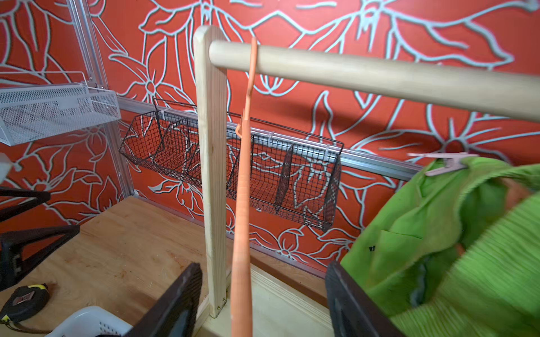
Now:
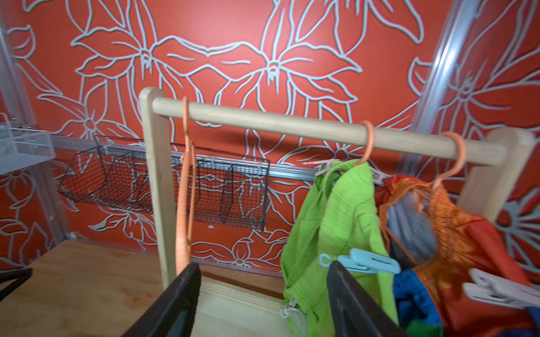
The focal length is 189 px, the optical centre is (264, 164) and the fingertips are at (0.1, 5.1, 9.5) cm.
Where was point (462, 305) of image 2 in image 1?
out of view
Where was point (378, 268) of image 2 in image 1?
out of view
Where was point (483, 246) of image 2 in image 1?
out of view
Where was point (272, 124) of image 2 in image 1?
[403, 80]
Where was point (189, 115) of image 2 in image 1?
[259, 65]
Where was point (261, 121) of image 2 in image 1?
[380, 75]
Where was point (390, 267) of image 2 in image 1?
out of view
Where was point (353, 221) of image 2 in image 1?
out of view
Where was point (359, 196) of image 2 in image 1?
out of view
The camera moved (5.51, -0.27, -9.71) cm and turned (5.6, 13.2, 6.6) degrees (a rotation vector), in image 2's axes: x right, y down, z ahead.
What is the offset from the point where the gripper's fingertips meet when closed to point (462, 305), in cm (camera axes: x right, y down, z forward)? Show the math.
Same point in image 1: out of view, so can't triangulate
Depth ≈ 20.6 cm
Right of the camera ≈ 21.7 cm
Down from the camera ≈ 14.4 cm
From the fingertips = (right, down, depth) − fingertips = (21.7, 14.4, 20.6) − (0.1, 5.1, 9.5) = (21.6, 9.3, 11.1) cm
If I closed now, would that point be between the fingertips? no
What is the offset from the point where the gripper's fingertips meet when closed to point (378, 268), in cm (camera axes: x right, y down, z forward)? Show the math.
Same point in image 1: out of view, so can't triangulate
Depth ≈ 18.0 cm
Right of the camera ≈ 10.9 cm
Down from the camera ≈ 9.3 cm
From the fingertips = (right, down, depth) − fingertips = (10.9, 9.3, 18.0) − (0.1, 5.1, 9.5) = (10.8, 4.2, 8.5) cm
If I closed now, would that point be between the fingertips? no
